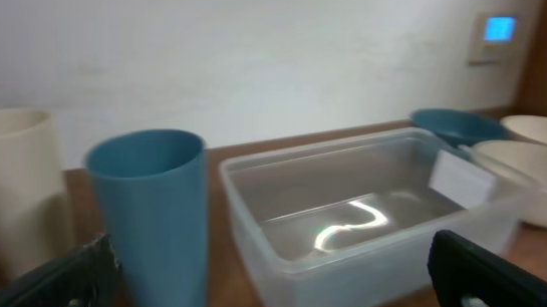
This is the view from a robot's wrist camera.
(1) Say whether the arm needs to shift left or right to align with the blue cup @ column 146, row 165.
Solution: left
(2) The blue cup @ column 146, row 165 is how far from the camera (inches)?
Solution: 11.6
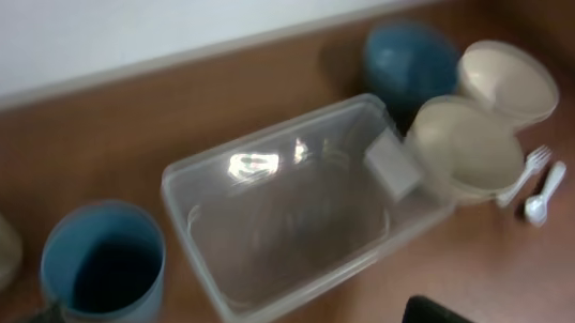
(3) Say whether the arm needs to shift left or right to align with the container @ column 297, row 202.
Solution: right
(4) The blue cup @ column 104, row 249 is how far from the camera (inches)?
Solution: 13.5
